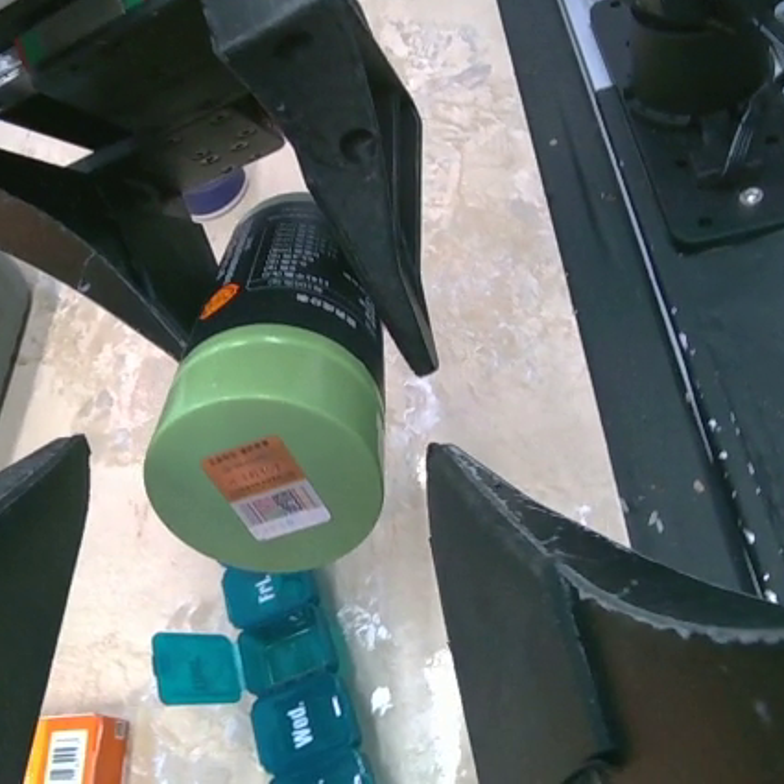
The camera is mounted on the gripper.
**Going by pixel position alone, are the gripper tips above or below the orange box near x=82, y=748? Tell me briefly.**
The gripper tips appear above the orange box near x=82, y=748 in the image.

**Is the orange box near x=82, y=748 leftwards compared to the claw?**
yes

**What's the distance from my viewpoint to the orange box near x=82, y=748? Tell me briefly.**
Around 30.5 centimetres.

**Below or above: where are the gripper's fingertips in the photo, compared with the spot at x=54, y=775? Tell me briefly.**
In the photo, the gripper's fingertips are above the spot at x=54, y=775.

